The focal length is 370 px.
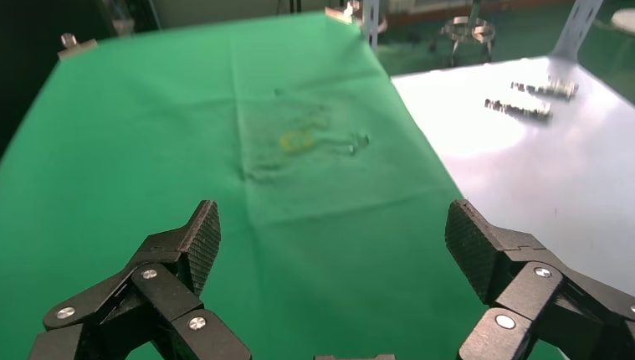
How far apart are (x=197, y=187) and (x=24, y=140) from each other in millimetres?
308

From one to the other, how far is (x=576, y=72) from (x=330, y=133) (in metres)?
0.589

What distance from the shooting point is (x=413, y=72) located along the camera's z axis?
205.3cm

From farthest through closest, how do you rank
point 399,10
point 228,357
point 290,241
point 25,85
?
1. point 399,10
2. point 25,85
3. point 290,241
4. point 228,357

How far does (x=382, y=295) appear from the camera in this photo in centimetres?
35.8

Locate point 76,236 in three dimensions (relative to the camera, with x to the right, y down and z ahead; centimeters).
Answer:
(-28.1, 6.6, 41.8)

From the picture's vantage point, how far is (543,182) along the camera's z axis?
545mm

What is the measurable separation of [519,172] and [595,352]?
1.739 ft

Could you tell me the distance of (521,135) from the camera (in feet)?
2.048

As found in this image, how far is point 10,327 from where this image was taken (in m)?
0.344

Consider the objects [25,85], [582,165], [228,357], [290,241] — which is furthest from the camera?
[25,85]

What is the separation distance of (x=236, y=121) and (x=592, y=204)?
530 millimetres

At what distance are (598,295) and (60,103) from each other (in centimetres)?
73.9

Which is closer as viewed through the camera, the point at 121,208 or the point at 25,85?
the point at 121,208

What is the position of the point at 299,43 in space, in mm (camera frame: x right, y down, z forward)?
(-36, -264, 715)

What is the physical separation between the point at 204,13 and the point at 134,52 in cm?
158.5

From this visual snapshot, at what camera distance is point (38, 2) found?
1.389m

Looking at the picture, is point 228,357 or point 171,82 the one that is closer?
point 228,357

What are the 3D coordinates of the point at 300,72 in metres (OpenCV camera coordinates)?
(-0.030, -0.188, 0.646)

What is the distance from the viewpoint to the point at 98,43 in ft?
2.474

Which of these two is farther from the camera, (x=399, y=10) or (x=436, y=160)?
(x=399, y=10)

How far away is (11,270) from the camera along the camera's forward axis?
38.9 centimetres

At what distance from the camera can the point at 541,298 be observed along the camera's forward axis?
0.288ft
